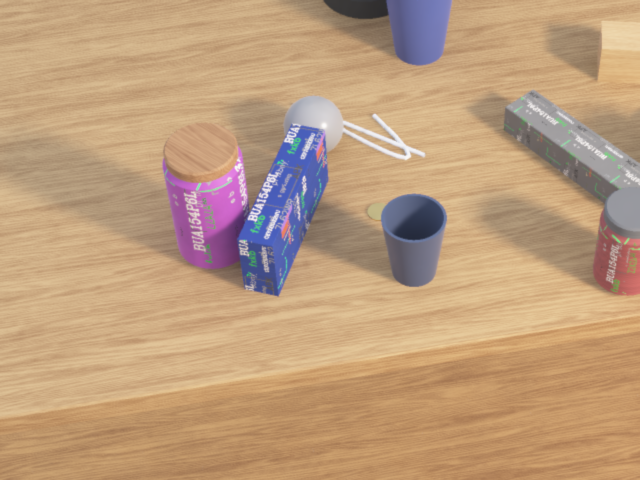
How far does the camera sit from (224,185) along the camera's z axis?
1378 mm

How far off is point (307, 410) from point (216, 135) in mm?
877

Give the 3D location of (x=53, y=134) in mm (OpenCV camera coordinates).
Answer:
(-313, -124, 1621)

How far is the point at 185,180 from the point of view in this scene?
1.370m

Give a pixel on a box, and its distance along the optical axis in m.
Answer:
[570,146], 1.510 m

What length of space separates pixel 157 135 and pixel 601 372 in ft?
3.056

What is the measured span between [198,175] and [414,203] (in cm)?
22.7

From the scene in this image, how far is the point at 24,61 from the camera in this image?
67.35 inches

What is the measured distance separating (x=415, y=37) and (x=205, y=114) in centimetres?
26.4

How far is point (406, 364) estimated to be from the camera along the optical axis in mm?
1399

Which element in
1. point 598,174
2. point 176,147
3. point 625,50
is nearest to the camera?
point 176,147

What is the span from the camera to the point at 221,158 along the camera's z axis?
137.1 centimetres

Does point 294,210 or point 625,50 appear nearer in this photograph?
point 294,210

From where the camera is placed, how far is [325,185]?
5.044 feet

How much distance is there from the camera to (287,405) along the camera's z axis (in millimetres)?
2190

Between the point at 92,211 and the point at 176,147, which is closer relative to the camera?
the point at 176,147

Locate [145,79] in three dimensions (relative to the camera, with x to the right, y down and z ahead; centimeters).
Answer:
(-21.2, -19.5, 167.7)

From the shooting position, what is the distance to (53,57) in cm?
171.3

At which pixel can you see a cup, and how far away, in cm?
[414,225], 143.9 cm
